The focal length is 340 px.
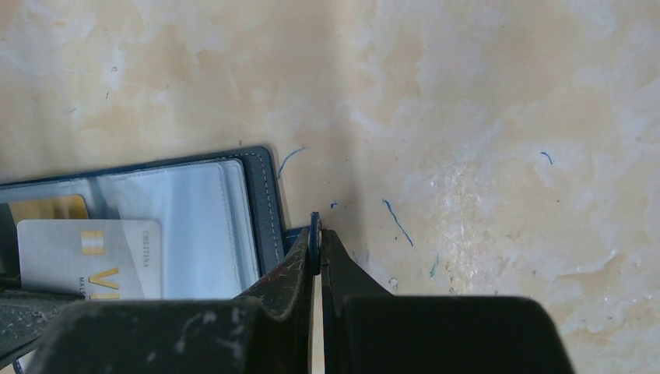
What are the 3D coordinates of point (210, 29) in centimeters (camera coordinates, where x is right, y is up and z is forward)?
(-5.1, 6.8, 14.3)

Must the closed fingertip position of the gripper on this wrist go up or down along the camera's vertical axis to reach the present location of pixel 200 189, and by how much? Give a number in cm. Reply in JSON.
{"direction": "up", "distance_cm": 2.0}

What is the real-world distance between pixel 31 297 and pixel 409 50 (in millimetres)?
187

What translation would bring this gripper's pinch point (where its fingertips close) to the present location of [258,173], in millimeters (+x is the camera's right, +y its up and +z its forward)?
(-28, 27, 1)

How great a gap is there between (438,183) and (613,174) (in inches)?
2.75

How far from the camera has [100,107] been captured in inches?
6.06

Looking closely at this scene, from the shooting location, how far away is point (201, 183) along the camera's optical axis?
15.3 centimetres

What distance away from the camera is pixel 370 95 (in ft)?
0.461

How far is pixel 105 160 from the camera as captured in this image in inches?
6.22

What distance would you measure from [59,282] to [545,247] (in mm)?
218

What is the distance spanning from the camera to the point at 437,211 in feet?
0.477

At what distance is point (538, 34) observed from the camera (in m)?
0.130

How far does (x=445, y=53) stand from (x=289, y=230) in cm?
10.0

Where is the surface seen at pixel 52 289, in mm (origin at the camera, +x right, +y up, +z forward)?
(-127, -46, 152)

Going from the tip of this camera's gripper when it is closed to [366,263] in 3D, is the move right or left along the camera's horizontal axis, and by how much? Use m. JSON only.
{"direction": "right", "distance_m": 0.020}

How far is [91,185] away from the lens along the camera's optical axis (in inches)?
6.22

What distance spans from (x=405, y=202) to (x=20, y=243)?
0.175m

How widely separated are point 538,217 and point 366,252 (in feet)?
0.243

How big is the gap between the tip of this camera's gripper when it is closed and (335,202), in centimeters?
1.6

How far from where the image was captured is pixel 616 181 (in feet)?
0.446

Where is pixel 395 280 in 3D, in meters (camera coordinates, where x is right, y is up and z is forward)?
(0.030, -0.041, 0.152)

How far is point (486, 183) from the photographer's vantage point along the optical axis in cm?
14.1
